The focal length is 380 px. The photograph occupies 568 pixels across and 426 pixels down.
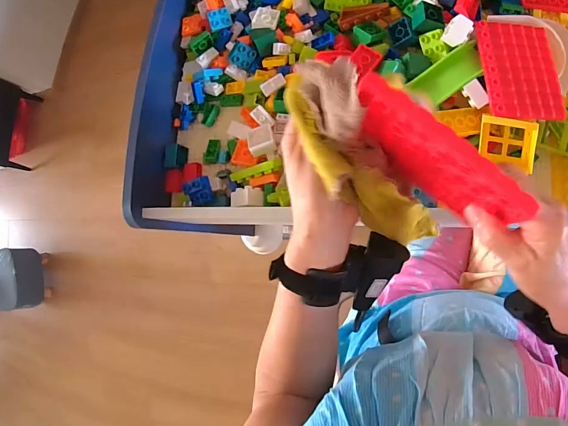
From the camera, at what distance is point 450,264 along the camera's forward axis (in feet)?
1.663

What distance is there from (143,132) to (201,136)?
0.091m

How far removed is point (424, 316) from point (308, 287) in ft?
0.599

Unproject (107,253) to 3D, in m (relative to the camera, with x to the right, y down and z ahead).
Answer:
(-0.735, 0.156, 1.434)

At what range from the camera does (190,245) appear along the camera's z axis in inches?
54.72

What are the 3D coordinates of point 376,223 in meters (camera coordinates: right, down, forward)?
(0.075, 0.009, 0.306)

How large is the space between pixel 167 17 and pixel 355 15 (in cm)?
26.2

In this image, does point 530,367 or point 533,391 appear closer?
point 533,391

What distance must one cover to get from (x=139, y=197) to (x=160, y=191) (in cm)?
5.4

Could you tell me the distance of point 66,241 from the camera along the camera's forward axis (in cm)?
147.7

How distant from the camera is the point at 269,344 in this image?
1.143 ft

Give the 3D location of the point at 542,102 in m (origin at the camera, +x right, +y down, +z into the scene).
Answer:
(0.280, -0.129, 0.336)

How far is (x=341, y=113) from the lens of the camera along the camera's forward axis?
0.225m

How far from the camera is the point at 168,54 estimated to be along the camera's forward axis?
491 millimetres

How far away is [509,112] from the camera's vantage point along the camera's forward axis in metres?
0.341

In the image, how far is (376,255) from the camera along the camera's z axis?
31.8 cm

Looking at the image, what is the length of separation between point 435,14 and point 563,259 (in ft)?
1.093

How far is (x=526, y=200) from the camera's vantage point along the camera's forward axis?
0.180 metres

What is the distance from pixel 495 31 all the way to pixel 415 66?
0.108 meters
